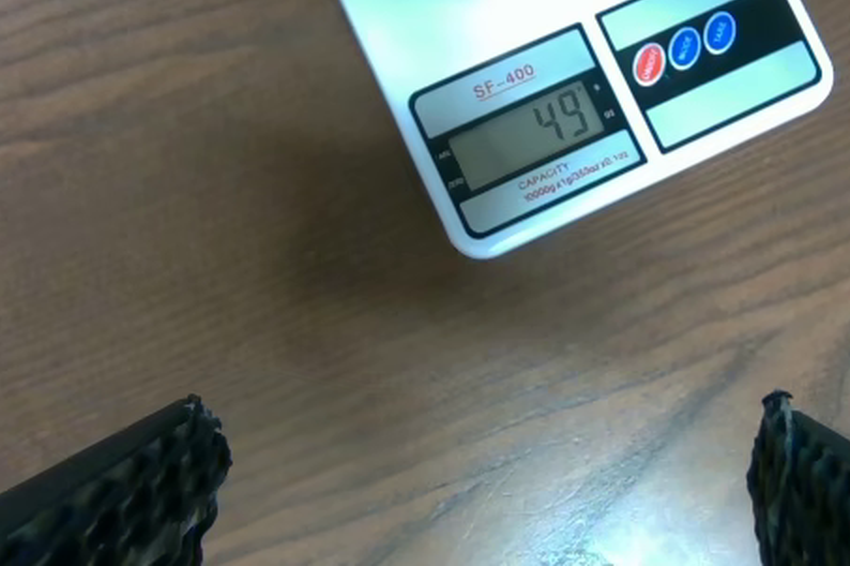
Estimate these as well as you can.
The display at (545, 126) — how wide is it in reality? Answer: 2.0 centimeters.
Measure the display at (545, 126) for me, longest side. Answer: 5.2 centimeters.
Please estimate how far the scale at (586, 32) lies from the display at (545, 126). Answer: 3.7 centimeters.
